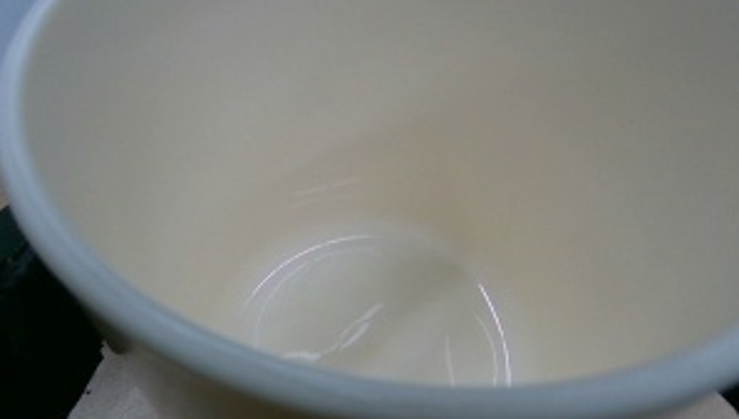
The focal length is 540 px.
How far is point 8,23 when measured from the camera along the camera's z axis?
174 mm

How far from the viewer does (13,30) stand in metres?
0.17

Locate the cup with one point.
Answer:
[437,177]

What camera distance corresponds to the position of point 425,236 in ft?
0.43

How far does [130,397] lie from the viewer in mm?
120
